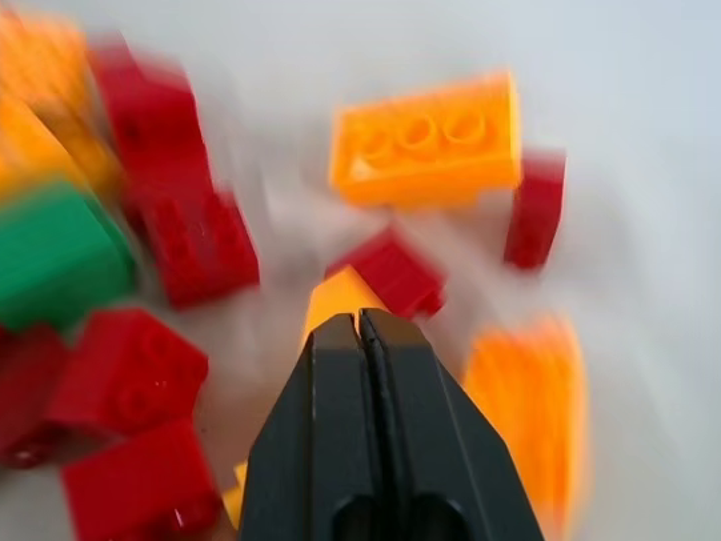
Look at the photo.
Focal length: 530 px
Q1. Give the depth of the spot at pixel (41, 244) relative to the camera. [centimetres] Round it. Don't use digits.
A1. Fourteen centimetres.

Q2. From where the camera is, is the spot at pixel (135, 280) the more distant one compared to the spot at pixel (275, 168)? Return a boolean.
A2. False

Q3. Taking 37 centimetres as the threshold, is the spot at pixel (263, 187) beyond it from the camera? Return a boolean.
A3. False

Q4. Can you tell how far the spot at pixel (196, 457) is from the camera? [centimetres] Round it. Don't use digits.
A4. Twelve centimetres.

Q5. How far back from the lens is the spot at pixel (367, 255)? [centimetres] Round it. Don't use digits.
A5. Sixteen centimetres.

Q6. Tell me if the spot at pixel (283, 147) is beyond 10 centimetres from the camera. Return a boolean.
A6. True

